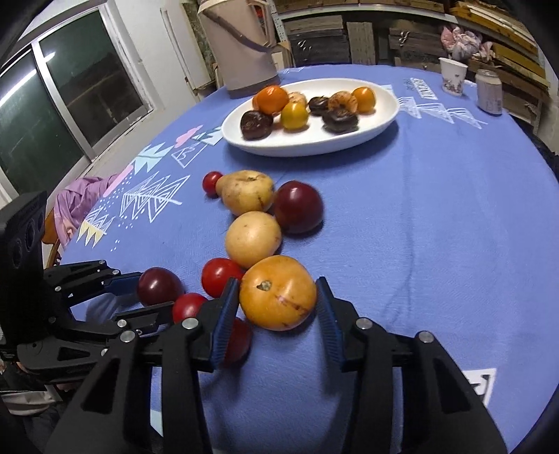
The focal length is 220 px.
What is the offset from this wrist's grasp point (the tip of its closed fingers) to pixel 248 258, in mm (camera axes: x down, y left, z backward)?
(-17, 20, -19)

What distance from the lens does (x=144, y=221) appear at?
250mm

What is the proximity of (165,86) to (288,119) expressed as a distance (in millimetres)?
1457

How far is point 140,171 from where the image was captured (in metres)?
0.382

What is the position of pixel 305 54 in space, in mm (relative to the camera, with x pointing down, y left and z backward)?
(-1191, -201, -1082)

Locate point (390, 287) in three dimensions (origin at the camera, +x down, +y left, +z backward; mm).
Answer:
(38, -76, -124)

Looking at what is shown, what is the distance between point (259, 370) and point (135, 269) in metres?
0.175

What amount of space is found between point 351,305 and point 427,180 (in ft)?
0.530

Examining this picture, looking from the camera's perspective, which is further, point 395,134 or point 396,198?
point 395,134

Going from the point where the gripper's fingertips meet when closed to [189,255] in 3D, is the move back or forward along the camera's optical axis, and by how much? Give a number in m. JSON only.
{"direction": "forward", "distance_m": 0.061}

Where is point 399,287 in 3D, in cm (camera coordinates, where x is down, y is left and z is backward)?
(3.8, -8.2, -12.2)

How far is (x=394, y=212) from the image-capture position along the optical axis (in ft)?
0.525

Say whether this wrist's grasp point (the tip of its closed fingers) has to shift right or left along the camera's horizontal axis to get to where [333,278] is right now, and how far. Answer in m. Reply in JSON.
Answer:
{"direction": "right", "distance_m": 0.038}

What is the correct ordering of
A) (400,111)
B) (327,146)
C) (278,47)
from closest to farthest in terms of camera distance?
(327,146) → (400,111) → (278,47)

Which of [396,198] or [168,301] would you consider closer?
[168,301]

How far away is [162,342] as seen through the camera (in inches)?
2.72

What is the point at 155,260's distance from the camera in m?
0.200

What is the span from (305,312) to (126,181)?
450 mm

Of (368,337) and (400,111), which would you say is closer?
(368,337)

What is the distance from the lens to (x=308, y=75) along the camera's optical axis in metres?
0.484

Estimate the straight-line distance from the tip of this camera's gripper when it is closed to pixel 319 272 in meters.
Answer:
0.035

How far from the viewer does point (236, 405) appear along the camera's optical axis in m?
0.099

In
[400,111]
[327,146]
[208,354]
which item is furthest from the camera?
[400,111]

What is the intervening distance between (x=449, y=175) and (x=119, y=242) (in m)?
0.412

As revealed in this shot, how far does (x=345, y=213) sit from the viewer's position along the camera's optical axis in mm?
173

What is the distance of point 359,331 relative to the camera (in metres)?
0.072

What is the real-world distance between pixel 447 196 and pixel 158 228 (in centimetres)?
31.3
